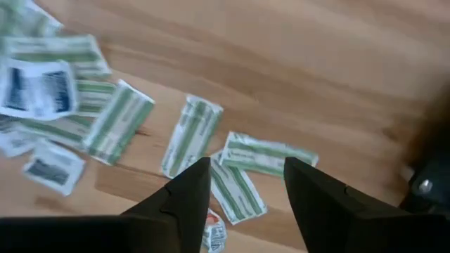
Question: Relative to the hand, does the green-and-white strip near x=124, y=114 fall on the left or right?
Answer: left

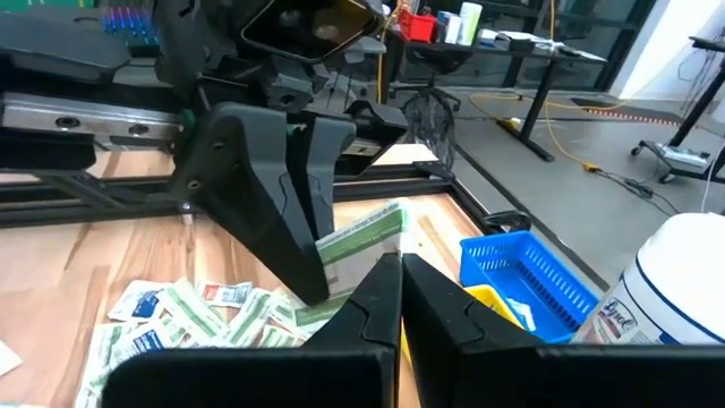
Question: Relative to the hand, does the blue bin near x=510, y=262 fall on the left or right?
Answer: right

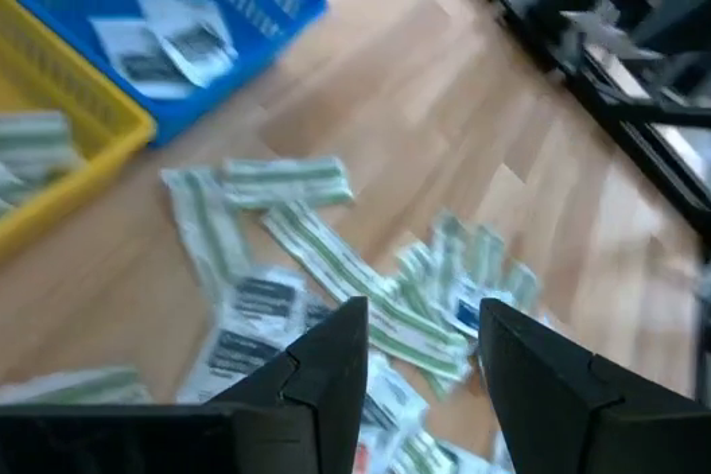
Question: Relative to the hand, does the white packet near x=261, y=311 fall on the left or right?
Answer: left

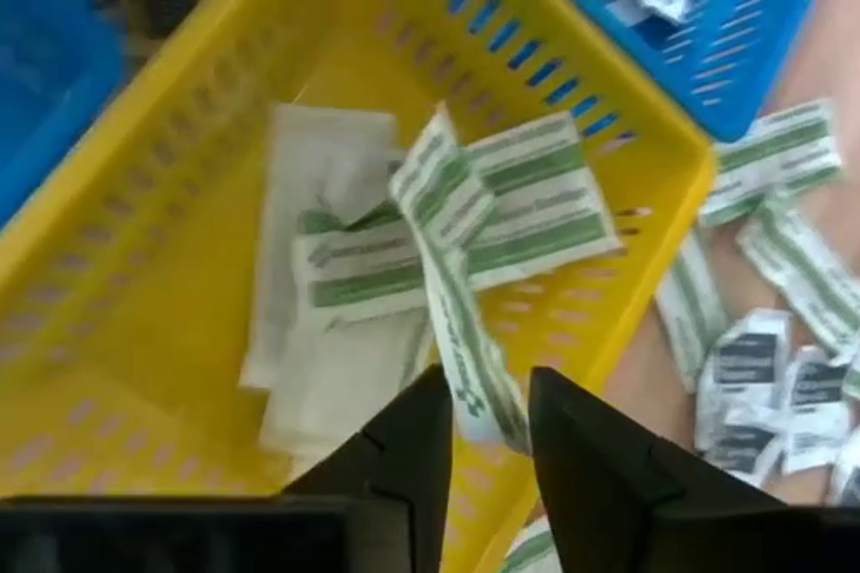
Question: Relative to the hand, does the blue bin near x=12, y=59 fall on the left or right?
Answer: left

